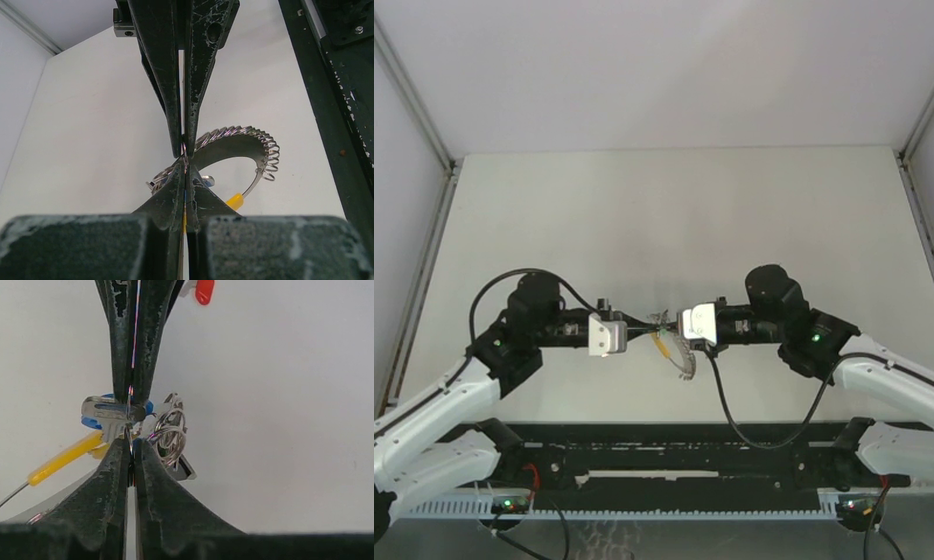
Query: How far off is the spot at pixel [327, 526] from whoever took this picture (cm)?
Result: Approx. 49.6 cm.
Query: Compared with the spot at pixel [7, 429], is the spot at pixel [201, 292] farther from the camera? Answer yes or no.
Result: Yes.
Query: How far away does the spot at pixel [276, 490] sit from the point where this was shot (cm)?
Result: Approx. 46.5 cm.
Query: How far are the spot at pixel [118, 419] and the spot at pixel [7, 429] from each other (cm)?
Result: Approx. 19.6 cm.
